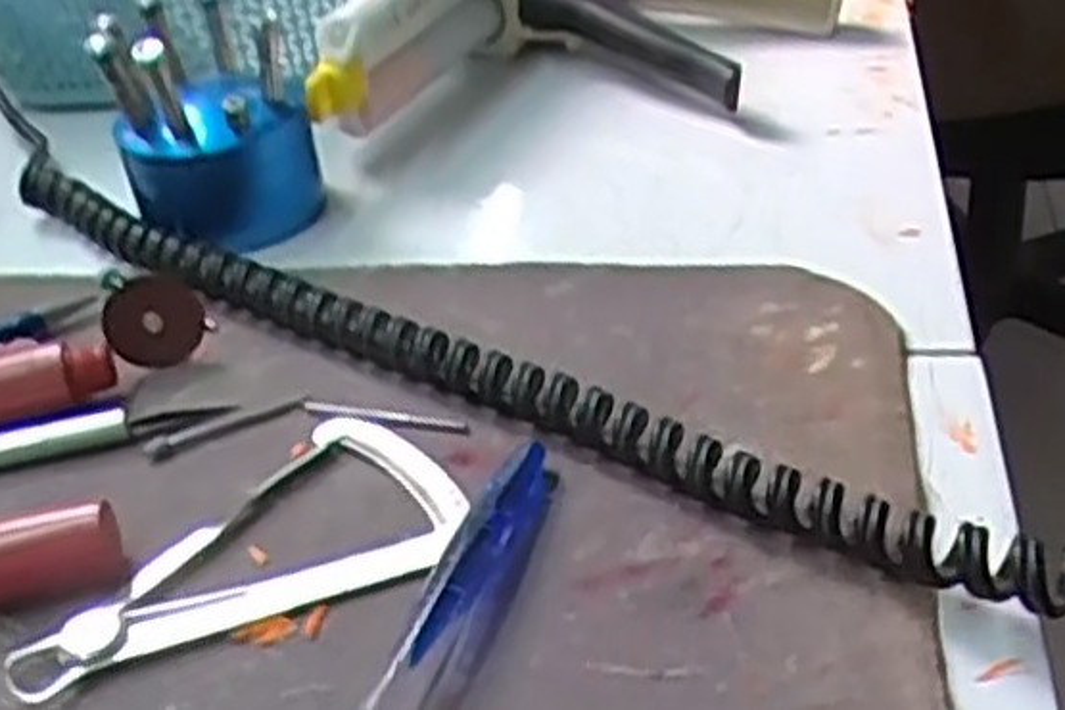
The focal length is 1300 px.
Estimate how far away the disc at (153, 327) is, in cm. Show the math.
Opposite edges: (100, 319), (205, 319)
Physical span ≈ 2.8 cm
Span in pixels = 205 - 100 = 105 px
Depth = focal length · physical span / span in pixels = 1300 · 2.8 / 105 = 34.7 cm
